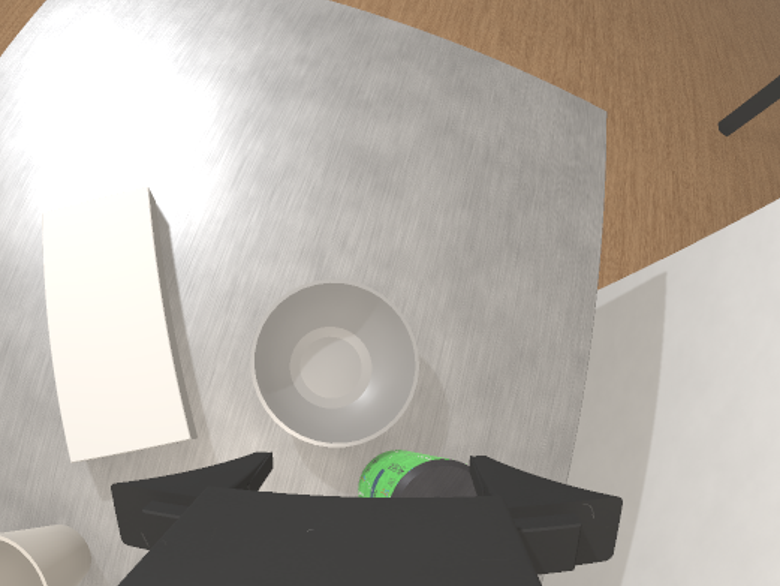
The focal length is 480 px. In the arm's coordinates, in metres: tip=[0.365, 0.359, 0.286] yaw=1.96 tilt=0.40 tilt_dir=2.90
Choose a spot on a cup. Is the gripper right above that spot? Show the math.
Cup: pixel (18, 582)
Going straight down, the gripper lands at: (319, 439)
Offset right in the image ≈ -0.238 m
Offset up in the image ≈ -0.139 m
Image right, in the arm's axes = (cos(yaw), sin(yaw)) = (cos(1.96), sin(1.96)) = (-0.379, 0.925)
Image up, in the arm's axes = (-sin(yaw), cos(yaw)) = (-0.925, -0.379)
Move = offset right × image right + offset up × image up = -0.238 × (-0.379, 0.925) + (-0.139) × (-0.925, -0.379) = (0.219, -0.167) m
New position = tip + move = (0.365, 0.359) + (0.219, -0.167) = (0.584, 0.192) m
Distance to move = √(0.219² + (-0.167)²) = 0.275 m
Lined up (within 0.02 m)? 0.275 ≥ 0.02, so no
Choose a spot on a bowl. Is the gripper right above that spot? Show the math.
Bowl: pixel (334, 363)
Going straight down, the gripper lands at: (319, 439)
Offset right in the image ≈ 0.014 m
Offset up in the image ≈ 0.062 m
Image right, in the arm's axes = (cos(yaw), sin(yaw)) = (cos(1.96), sin(1.96)) = (-0.379, 0.925)
Image up, in the arm's axes = (-sin(yaw), cos(yaw)) = (-0.925, -0.379)
Move = offset right × image right + offset up × image up = 0.014 × (-0.379, 0.925) + 0.062 × (-0.925, -0.379) = (-0.063, -0.011) m
New position = tip + move = (0.365, 0.359) + (-0.063, -0.011) = (0.302, 0.348) m
Distance to move = √((-0.063)² + (-0.011)²) = 0.064 m
Lined up (within 0.02 m)? 0.064 ≥ 0.02, so no
